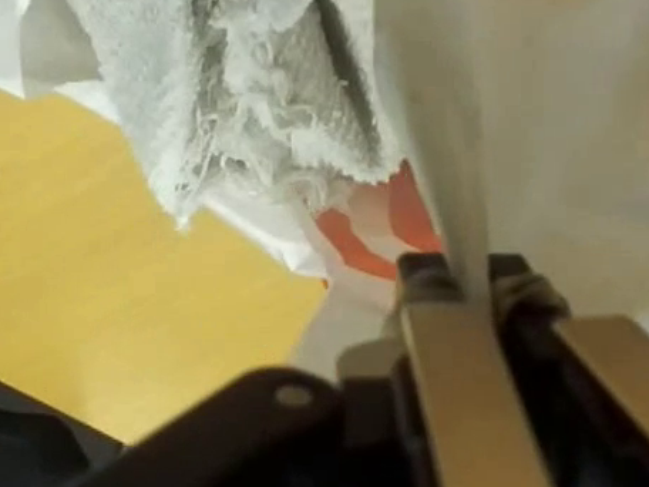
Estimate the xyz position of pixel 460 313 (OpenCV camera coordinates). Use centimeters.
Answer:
(1.8, 1.0, 14.5)

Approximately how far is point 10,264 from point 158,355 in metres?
0.13

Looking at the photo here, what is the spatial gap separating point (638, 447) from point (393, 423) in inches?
1.06

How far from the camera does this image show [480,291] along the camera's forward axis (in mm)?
157

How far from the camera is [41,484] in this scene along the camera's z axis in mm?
1016

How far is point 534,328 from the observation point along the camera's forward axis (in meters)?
0.14

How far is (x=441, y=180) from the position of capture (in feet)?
0.53

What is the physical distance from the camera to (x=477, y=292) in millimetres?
157

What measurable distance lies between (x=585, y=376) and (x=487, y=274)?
1.20 inches

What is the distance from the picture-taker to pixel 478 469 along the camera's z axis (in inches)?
3.93

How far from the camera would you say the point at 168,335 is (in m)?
0.74

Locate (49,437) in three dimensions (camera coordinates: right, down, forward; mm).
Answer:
(-275, 193, 1042)

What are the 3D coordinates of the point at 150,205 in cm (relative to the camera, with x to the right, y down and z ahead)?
(-10.4, -2.3, 61.5)

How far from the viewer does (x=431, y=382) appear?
0.12 meters

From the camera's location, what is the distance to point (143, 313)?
716mm

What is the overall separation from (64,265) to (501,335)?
1.831ft
